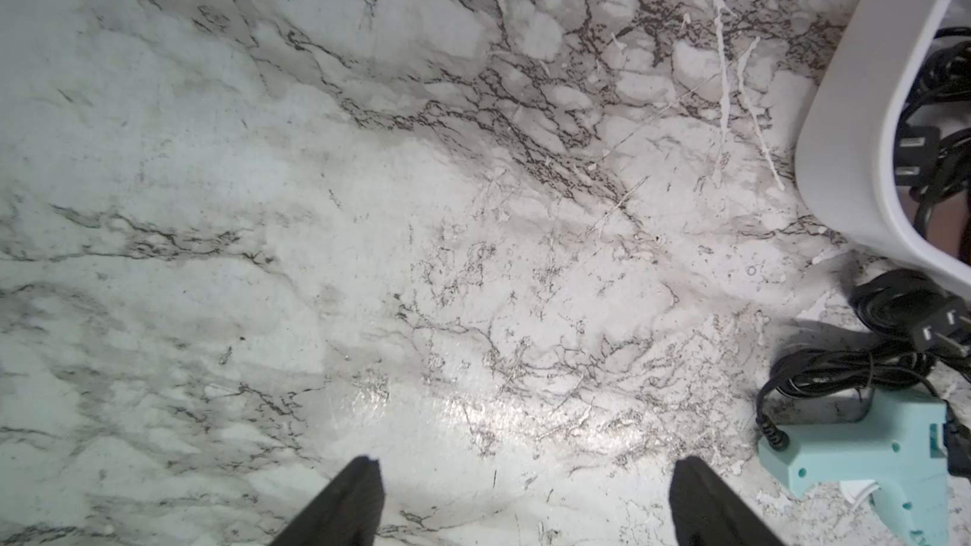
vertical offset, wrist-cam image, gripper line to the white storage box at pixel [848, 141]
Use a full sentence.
In the wrist camera image, the vertical offset of the white storage box from the gripper's pointing line is 2.0 inches up.
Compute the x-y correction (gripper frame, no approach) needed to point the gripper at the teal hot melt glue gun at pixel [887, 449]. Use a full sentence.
The sideways and vertical offset from the gripper's axis to the teal hot melt glue gun at pixel [887, 449] is 8.1 inches right and 4.1 inches down.
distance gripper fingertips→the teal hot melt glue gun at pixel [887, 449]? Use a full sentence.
The teal hot melt glue gun is located 9.8 inches from the end effector's fingertips.
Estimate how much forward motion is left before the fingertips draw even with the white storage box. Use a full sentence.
Along the tool axis, the white storage box sits beyond the tool tip by 4.4 inches.
